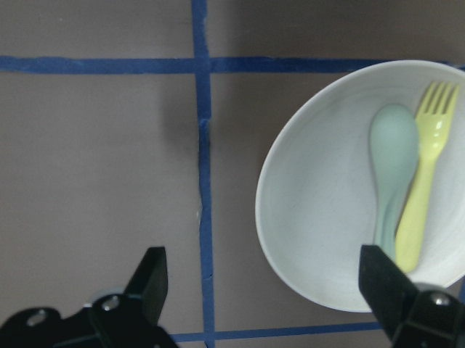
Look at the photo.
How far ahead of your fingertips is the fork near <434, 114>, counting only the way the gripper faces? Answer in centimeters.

10.0 centimeters.

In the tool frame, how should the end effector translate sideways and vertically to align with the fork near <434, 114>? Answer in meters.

0.126 meters right and 0.062 meters up.

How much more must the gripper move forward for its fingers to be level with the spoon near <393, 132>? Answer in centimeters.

10.7 centimeters.

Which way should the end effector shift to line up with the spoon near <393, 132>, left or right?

Right.

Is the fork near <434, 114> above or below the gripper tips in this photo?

Above.

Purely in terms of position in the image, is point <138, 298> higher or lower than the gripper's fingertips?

Lower.

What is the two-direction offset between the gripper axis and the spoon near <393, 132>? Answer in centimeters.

10.1 centimeters right and 4.8 centimeters up.

